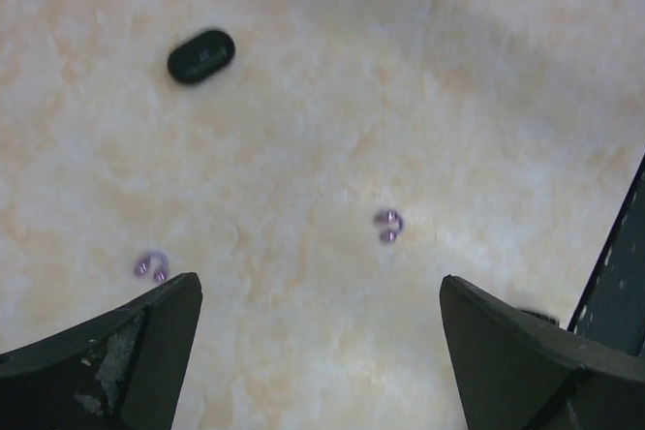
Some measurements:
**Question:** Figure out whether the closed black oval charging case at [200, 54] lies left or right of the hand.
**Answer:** left

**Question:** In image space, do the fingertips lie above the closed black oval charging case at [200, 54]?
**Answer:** no

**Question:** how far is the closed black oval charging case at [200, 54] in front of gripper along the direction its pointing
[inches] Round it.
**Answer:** approximately 11 inches

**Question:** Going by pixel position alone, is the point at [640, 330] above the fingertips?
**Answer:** no

